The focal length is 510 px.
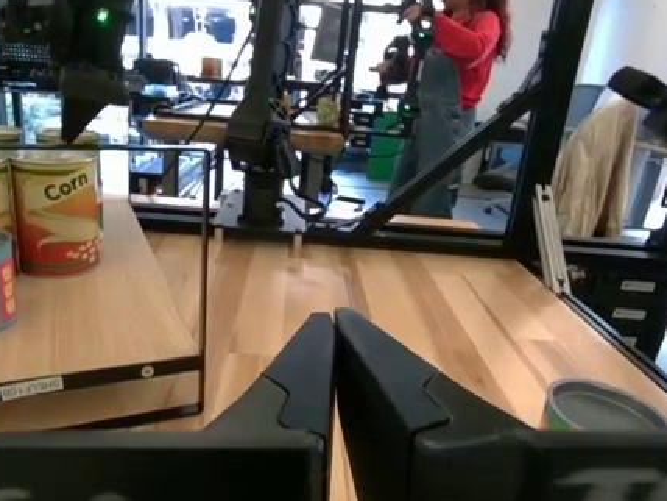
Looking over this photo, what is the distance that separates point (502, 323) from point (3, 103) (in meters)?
4.089

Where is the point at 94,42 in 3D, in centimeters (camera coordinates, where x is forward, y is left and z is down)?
(43.5, 21.8, -18.9)

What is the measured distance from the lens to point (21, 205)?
38.3 cm

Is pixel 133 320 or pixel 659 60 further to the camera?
pixel 659 60

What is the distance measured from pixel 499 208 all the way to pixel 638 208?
3.235ft

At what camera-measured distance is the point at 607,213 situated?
2084mm

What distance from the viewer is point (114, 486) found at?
35 mm

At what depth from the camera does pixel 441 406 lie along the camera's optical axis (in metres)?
0.066

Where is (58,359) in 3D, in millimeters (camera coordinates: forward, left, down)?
(299, 171, 68)

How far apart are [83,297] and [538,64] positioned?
0.591 meters

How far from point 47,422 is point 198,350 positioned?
0.341 ft

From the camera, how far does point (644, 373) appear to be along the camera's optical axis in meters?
0.467

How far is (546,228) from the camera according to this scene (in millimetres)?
665

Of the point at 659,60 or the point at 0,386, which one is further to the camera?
the point at 659,60

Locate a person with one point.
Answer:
[443, 66]

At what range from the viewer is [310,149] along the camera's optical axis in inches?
75.57

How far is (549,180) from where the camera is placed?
68.9 centimetres
